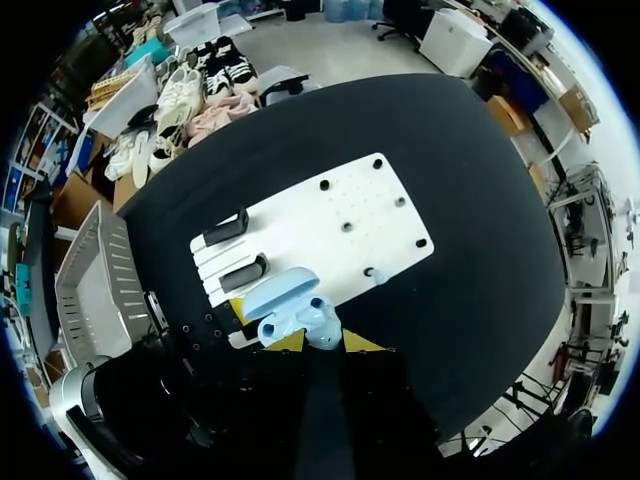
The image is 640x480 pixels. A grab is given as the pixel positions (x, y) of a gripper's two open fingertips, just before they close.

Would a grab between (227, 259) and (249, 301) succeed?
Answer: Yes

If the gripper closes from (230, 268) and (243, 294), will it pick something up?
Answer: Yes

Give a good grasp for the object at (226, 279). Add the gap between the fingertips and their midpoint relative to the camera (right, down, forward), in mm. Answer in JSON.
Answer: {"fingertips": [[232, 259], [249, 298]], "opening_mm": 52, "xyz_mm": [-102, 34, 241]}

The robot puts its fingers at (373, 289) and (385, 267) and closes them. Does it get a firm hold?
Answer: Yes

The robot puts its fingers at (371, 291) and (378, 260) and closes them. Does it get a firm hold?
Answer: Yes

